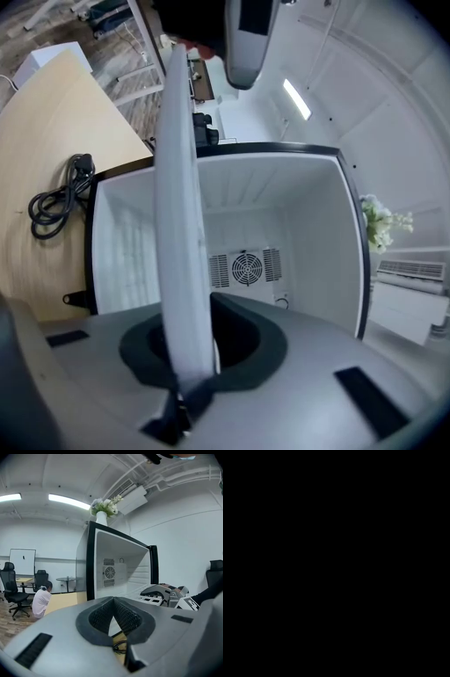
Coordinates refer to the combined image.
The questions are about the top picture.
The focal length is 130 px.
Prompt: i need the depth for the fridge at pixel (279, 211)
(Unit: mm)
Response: around 381 millimetres

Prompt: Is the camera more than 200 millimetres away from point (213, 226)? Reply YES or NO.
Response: YES

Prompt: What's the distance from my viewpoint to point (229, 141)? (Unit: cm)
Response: around 316.7 centimetres

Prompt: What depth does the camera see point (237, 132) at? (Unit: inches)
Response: around 128.2 inches

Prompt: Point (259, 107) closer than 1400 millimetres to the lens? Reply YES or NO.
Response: NO

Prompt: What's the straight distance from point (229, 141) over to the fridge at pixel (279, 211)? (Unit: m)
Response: around 3.526 metres

